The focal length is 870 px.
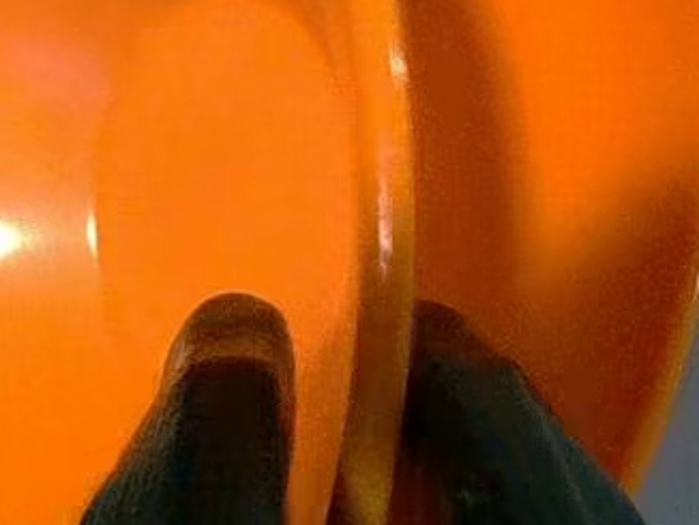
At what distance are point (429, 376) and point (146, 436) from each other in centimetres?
2.5

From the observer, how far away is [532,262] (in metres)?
0.111

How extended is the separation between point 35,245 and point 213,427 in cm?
13.4

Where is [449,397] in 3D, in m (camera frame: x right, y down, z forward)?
(0.008, 0.011, 0.074)

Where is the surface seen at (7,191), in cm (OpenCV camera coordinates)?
(-7.6, -1.6, 18.8)

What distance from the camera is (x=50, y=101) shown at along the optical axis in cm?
18.0

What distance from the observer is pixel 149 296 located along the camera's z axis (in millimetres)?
173

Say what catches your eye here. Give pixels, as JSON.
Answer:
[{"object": "orange plate", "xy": [620, 116]}]

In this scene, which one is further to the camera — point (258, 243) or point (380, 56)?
point (258, 243)

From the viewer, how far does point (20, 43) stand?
175mm

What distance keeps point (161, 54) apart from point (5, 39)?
0.127ft

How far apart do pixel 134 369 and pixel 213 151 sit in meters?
0.050

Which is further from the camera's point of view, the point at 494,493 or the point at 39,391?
the point at 39,391

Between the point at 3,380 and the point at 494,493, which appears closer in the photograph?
the point at 494,493

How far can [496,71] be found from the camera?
11.5cm

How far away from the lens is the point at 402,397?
7.1 cm

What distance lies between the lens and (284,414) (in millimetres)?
77

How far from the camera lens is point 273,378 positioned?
7.9cm
